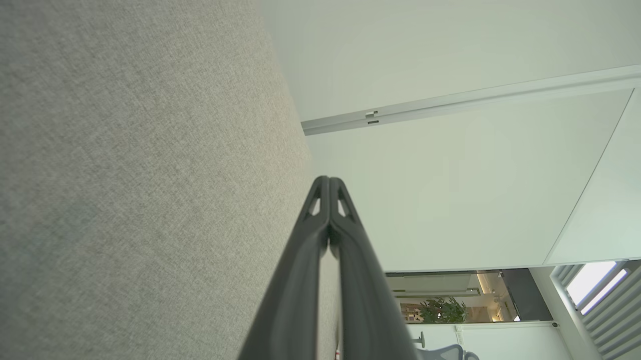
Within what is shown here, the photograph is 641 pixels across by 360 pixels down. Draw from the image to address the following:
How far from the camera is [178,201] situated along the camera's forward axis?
0.499 feet

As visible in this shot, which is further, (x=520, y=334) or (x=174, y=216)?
(x=520, y=334)

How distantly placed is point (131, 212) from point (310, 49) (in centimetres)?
62.3

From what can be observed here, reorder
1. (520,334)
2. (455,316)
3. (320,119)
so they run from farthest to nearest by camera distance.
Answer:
(455,316), (520,334), (320,119)

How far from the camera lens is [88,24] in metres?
0.110

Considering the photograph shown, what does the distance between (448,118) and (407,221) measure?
48.8cm

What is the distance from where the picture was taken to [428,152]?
0.811 metres

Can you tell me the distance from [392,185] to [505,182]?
0.393 metres

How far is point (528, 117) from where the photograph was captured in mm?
695

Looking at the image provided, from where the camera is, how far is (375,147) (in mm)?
826

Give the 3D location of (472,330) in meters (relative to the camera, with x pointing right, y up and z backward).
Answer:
(1.901, -1.989, -2.925)

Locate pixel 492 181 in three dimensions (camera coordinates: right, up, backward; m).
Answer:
(0.618, -0.036, -0.856)

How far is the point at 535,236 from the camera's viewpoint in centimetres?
100.6

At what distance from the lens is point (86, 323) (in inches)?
4.09

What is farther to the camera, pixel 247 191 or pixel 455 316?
pixel 455 316

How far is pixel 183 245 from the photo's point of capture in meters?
0.154

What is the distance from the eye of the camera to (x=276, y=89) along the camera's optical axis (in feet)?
1.014

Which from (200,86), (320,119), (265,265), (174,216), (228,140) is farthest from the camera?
(320,119)

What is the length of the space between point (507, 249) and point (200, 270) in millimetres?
1339

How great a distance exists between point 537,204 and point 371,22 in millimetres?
916

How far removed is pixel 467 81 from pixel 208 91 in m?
0.693

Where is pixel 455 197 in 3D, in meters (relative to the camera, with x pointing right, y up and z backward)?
(0.518, -0.098, -0.922)

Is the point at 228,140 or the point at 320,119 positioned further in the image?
the point at 320,119
